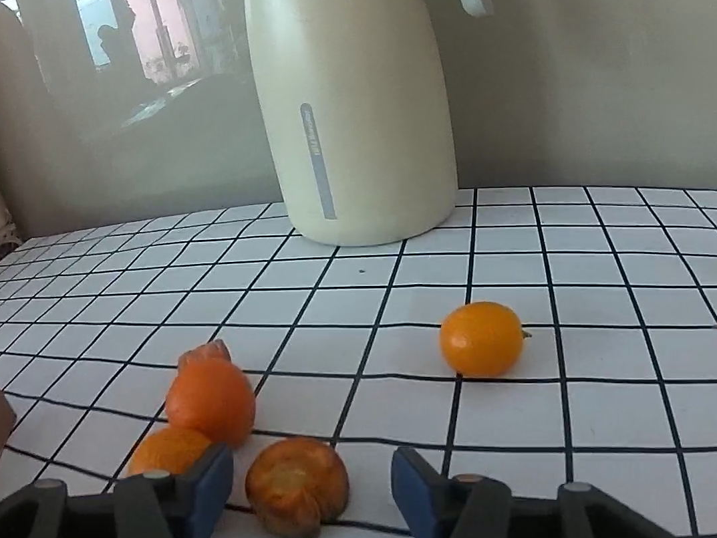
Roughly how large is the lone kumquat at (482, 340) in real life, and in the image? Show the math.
Actual span ≈ 3.2 cm
Edges: (482, 301), (482, 378)
Span in pixels = 378 - 301 = 77 px
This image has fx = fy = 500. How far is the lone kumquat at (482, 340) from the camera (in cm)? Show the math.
Distance = focal length × actual span / span in pixels = 500 × 3.2 / 77 = 20.8 cm
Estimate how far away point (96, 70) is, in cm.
46.1
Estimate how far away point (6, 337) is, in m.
0.358
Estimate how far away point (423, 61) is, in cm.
27.8
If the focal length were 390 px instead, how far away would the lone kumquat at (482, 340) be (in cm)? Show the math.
Distance = focal length × actual span / span in pixels = 390 × 3.2 / 77 = 16.2 cm
